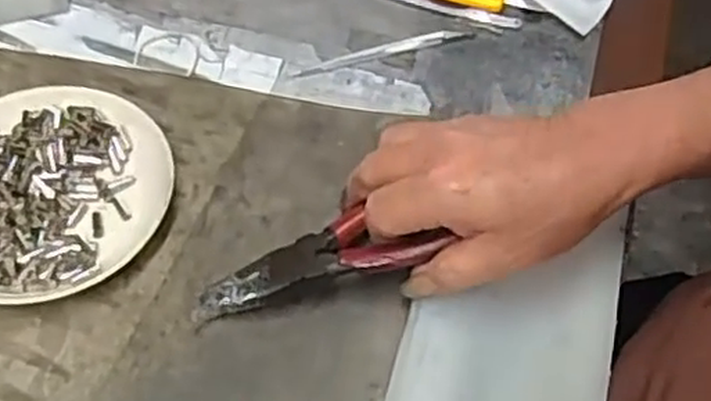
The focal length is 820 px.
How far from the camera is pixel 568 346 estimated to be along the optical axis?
362 mm

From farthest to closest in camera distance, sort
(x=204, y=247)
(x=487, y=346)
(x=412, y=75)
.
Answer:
(x=412, y=75) → (x=204, y=247) → (x=487, y=346)

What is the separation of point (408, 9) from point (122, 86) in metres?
0.168

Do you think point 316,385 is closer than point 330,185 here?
Yes

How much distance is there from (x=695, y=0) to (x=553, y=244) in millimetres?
1224

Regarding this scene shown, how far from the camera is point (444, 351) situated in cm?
36.7

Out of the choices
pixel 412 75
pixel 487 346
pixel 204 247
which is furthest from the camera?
pixel 412 75

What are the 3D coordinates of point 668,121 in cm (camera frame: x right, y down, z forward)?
(13.0, -3.3, 33.2)

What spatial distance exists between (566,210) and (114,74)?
0.268 metres

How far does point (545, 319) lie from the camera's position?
368 millimetres

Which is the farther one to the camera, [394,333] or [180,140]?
[180,140]

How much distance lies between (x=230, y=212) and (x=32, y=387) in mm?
116

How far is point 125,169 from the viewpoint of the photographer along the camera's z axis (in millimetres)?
427

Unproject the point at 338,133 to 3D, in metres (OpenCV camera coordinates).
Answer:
(-0.009, -0.036, 0.443)

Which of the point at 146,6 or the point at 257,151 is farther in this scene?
the point at 146,6

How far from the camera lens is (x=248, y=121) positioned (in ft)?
1.451

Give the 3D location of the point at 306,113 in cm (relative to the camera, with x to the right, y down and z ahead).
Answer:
(-2.6, -4.7, 44.7)

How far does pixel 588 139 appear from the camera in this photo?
33.0 centimetres

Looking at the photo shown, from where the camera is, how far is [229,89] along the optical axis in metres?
0.455

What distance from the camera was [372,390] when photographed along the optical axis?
368 millimetres

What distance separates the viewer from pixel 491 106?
0.449 meters

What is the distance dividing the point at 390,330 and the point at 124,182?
15.5 centimetres

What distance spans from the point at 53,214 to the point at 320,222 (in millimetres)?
127
